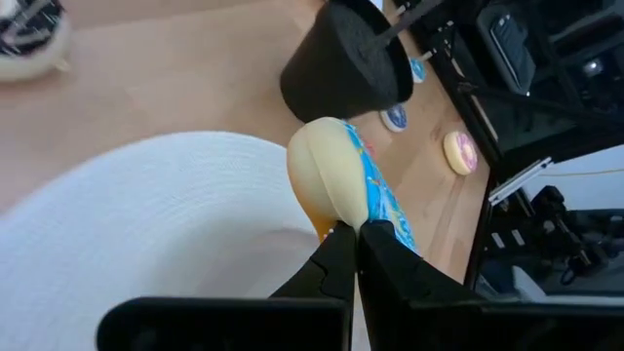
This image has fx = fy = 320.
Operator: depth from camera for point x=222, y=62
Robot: The depth is 290mm.
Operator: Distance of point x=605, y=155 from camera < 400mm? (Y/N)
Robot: N
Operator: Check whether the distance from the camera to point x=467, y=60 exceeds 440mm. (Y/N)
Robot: Y
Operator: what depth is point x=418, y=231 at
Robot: Point x=418, y=231 sits about 430mm away.
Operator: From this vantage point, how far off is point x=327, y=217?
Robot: Roughly 108mm.
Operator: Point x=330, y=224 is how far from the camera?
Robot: 108mm, roughly.
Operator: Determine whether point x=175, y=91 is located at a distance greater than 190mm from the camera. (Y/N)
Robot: Y
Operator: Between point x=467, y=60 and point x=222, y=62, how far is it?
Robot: Somewhere around 796mm.
